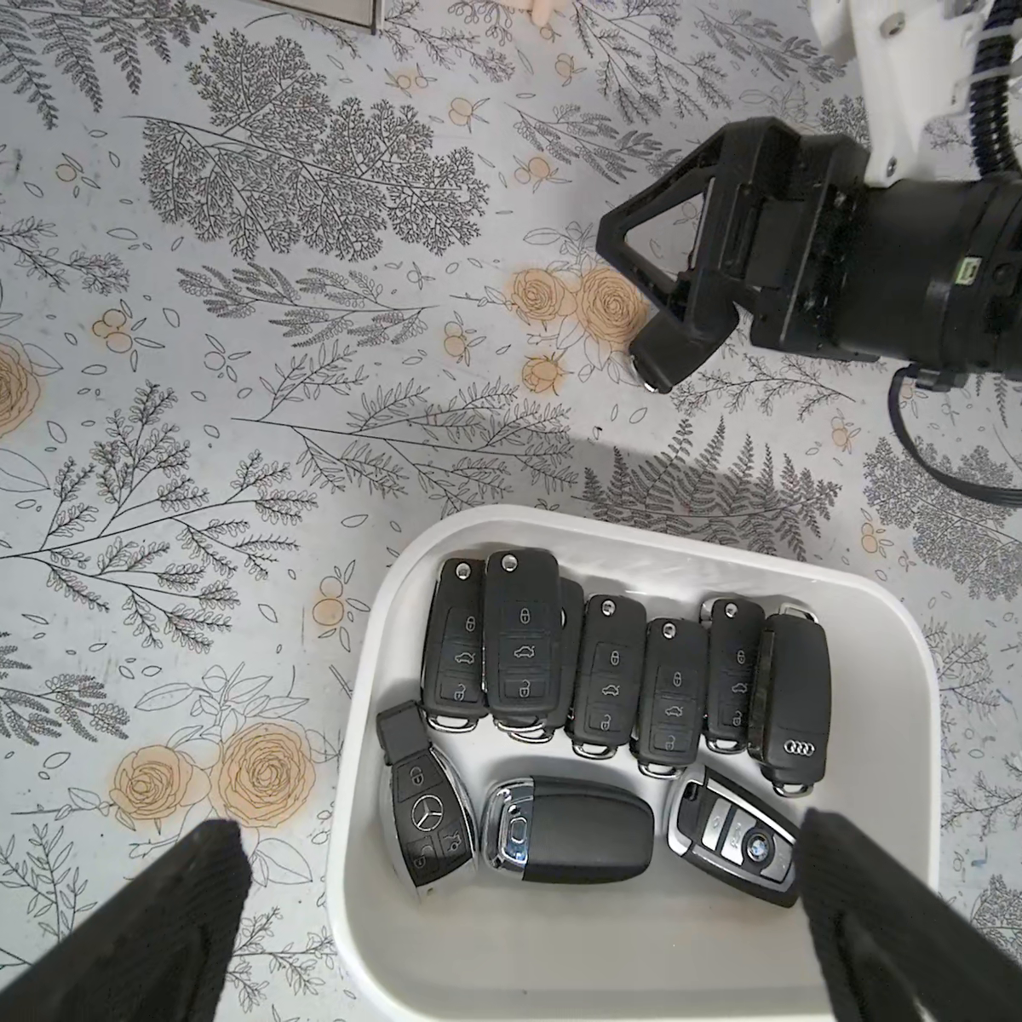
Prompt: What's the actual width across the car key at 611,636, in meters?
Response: 0.031 m

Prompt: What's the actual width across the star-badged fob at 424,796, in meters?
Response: 0.031 m

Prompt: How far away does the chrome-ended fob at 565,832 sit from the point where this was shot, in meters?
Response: 0.251 m

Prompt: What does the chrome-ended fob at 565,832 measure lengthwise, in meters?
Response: 0.079 m

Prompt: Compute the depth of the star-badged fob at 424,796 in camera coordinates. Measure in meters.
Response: 0.238 m

